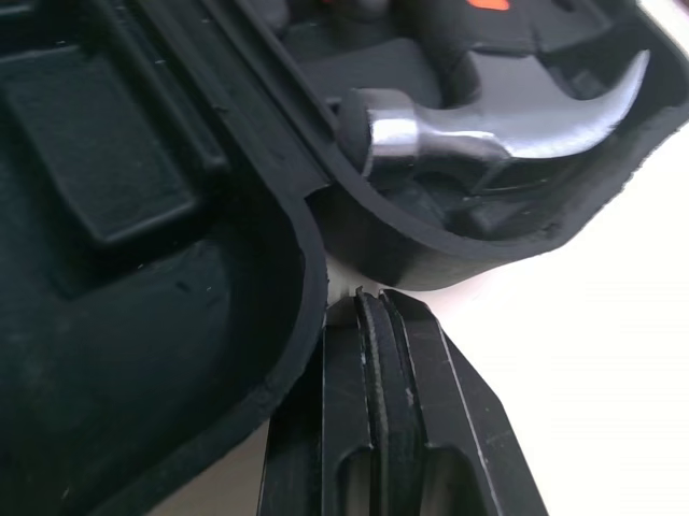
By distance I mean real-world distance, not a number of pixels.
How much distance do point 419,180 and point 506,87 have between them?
0.037 meters

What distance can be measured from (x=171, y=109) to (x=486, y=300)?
3.57 inches

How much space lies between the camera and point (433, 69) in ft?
0.406

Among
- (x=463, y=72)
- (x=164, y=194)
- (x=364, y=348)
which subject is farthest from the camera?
(x=463, y=72)

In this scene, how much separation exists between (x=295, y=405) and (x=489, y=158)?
0.072m

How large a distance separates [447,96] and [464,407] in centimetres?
9.1

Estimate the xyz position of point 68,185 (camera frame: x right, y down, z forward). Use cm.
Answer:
(-5.6, -1.5, 8.5)

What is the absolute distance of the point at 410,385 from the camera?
0.062 meters

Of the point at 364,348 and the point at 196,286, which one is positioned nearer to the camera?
the point at 364,348

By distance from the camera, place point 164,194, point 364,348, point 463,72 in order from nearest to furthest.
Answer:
1. point 364,348
2. point 164,194
3. point 463,72

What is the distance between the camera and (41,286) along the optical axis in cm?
8.6

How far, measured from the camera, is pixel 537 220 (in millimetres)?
99

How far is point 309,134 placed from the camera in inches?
3.28

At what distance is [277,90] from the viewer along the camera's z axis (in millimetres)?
90

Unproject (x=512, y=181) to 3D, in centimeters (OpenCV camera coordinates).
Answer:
(4.5, -2.0, 10.8)

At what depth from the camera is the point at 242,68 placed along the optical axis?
9.2 cm

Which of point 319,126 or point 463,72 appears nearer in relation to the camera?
point 319,126

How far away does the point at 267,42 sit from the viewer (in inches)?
3.73

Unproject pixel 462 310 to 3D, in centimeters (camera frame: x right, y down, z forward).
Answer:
(3.2, 1.4, 11.2)

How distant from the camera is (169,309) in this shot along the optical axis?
86mm

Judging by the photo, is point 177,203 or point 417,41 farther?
point 417,41

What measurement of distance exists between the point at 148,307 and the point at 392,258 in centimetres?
5.2

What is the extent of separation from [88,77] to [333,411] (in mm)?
94
